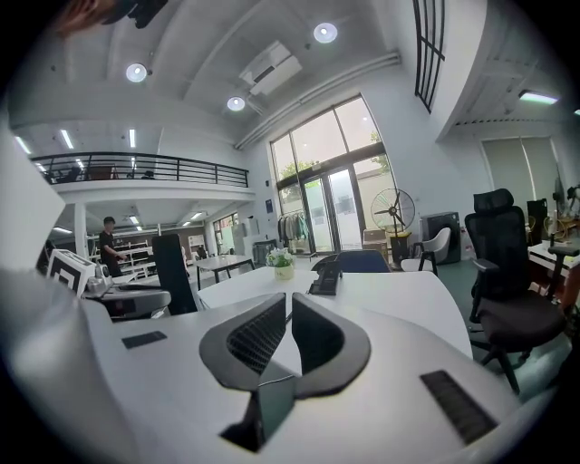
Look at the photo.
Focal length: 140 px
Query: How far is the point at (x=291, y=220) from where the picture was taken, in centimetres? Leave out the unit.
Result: 404.1
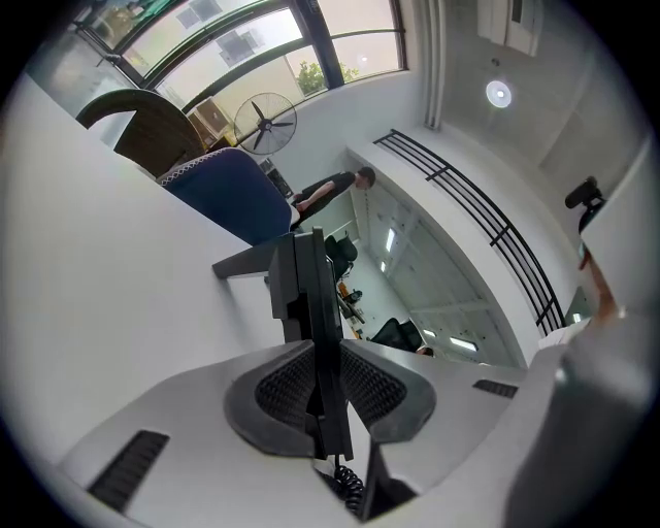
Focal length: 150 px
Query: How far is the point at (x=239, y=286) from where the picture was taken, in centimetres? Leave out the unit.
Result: 16.9
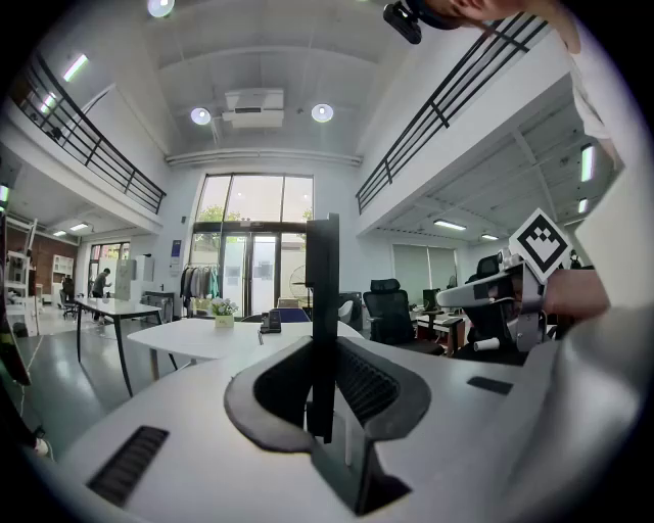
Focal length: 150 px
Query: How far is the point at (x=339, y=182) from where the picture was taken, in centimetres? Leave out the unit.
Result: 446.9
